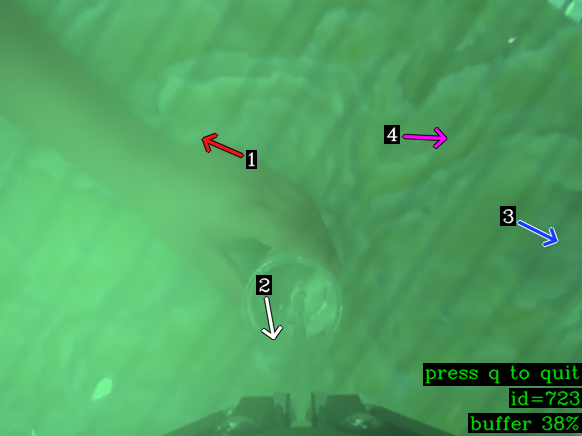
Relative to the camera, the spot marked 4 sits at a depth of 53cm.
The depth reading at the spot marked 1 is 53cm.
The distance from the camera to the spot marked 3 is 54cm.
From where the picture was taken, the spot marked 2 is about 54cm away.
